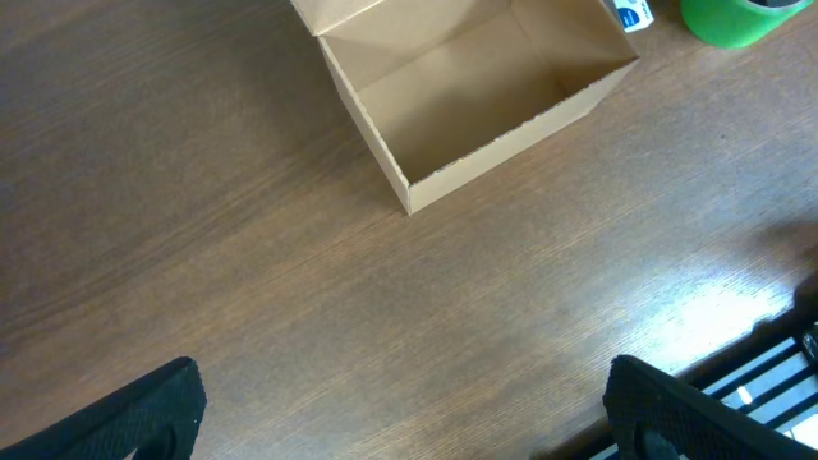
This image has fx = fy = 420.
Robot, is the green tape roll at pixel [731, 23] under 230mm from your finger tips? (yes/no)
No.
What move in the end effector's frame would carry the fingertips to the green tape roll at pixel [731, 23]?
286mm to the right, 77mm up, 339mm forward.
